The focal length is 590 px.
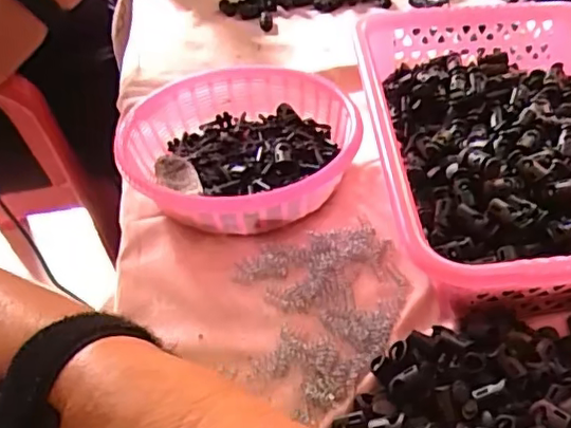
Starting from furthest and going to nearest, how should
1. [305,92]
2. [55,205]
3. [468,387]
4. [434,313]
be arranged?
[55,205] > [305,92] > [434,313] > [468,387]

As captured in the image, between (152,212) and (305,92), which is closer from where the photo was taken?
(152,212)

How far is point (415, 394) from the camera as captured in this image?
30.5 cm

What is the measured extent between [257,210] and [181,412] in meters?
0.193

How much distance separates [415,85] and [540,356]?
244mm

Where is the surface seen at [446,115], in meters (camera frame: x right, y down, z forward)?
(0.121, -0.074, 0.435)

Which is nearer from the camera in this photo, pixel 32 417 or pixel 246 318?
pixel 32 417

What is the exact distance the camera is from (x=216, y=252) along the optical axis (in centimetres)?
41.7

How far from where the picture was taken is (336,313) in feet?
1.197

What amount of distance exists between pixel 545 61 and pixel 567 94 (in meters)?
0.076

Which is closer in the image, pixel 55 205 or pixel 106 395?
pixel 106 395

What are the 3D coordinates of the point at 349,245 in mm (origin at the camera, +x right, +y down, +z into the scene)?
(44, 21, 400)

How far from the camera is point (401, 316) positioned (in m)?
0.359

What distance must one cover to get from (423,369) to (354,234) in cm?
12.2

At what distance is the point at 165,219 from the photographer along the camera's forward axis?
0.440 meters

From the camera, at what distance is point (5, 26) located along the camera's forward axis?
1.991ft

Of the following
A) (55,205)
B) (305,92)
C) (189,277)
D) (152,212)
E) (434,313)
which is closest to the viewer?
(434,313)

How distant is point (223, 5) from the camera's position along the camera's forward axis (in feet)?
2.306

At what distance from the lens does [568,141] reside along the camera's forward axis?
0.387 m

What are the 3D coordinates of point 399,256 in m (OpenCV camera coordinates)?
(0.077, 0.029, 0.396)

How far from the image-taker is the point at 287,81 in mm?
496

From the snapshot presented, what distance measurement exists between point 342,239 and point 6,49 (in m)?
0.402

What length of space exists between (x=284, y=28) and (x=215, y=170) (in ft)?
0.902
